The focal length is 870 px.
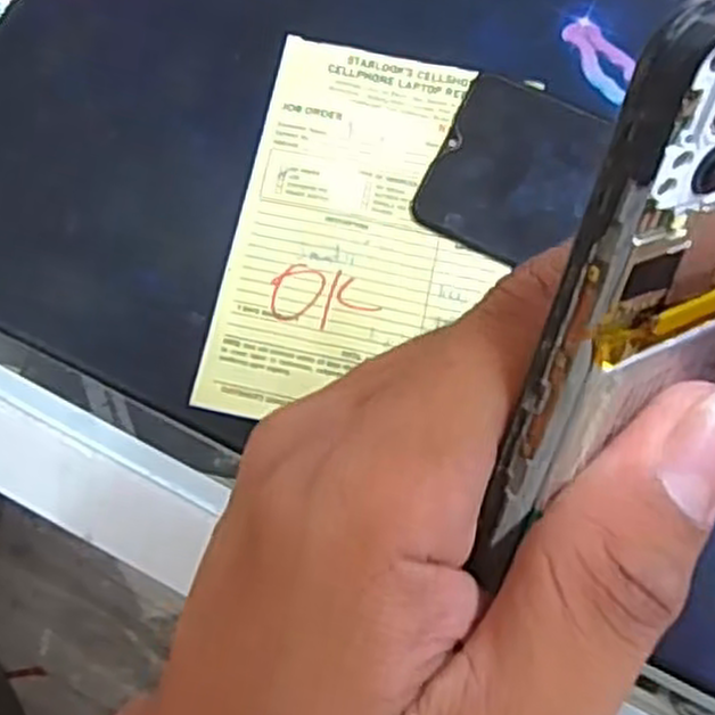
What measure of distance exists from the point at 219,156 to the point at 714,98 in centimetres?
26.1

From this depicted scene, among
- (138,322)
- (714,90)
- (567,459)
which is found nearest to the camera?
(714,90)

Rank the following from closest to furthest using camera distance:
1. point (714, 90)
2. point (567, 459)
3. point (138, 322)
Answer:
point (714, 90) → point (567, 459) → point (138, 322)

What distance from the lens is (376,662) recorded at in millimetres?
129

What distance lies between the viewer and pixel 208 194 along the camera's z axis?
331mm

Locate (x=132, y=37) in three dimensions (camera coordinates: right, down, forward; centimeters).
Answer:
(-9.4, -13.3, 34.6)

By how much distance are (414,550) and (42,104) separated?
0.916ft

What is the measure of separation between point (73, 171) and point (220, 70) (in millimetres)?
72

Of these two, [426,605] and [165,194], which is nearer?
[426,605]

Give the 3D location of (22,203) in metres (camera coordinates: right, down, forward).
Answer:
(-0.131, -0.060, 0.330)

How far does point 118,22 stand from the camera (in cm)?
34.7

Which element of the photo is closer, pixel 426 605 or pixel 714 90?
pixel 714 90

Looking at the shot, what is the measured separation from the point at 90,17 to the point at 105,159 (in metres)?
0.07

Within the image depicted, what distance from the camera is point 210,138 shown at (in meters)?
0.34

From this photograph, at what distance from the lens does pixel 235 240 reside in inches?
12.99

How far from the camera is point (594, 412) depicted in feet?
0.41

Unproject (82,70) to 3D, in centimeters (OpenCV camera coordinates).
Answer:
(-11.3, -11.8, 34.2)

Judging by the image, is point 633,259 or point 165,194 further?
point 165,194

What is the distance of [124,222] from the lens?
0.33 metres

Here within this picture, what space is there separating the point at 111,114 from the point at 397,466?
0.26 m

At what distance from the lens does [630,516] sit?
0.13 m

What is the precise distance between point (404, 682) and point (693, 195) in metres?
0.08

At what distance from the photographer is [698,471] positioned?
0.13 metres
